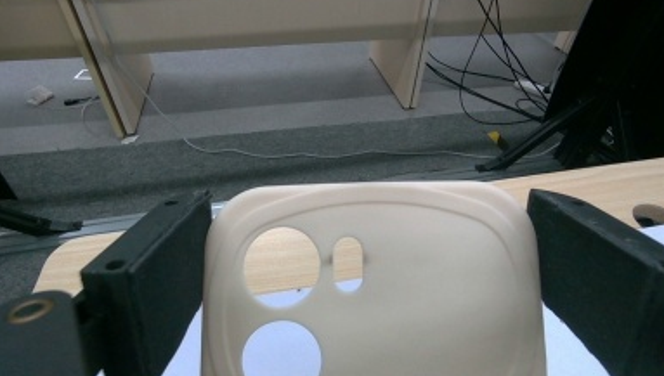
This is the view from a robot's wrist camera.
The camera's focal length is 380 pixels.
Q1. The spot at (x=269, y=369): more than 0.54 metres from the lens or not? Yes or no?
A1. No

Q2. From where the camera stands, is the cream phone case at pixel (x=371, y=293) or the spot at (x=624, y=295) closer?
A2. Going with the spot at (x=624, y=295).

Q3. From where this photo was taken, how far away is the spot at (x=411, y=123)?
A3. Depth: 161.9 centimetres.

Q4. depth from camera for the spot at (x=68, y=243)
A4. 32.5 centimetres or so.

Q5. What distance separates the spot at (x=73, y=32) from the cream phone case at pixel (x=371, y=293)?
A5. It comes to 152.3 centimetres.

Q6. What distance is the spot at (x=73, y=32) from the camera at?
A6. 122.7 centimetres.

